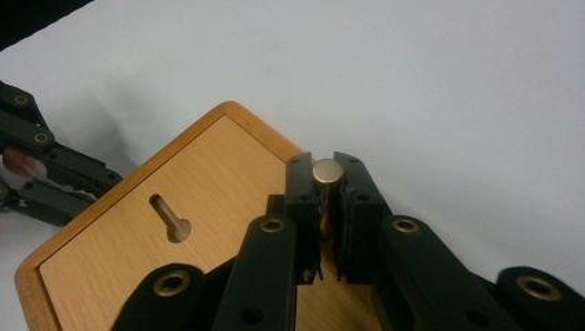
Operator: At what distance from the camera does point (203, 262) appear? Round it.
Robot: 4 inches from the camera.
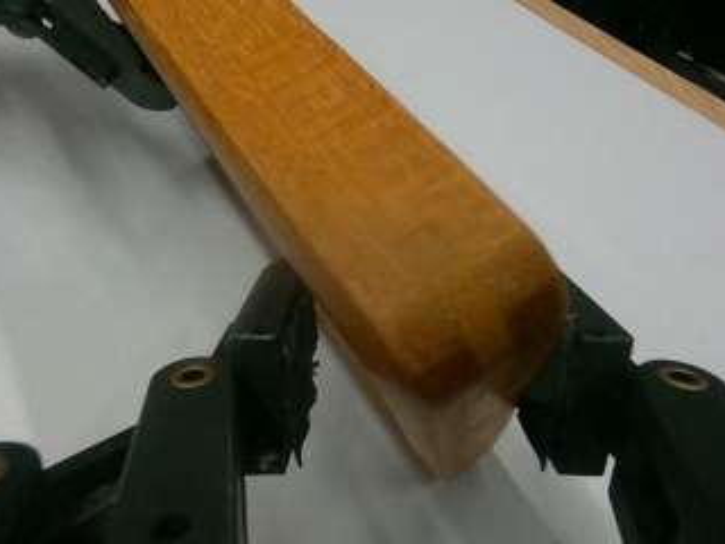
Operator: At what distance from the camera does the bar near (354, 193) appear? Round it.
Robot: 3 inches from the camera.
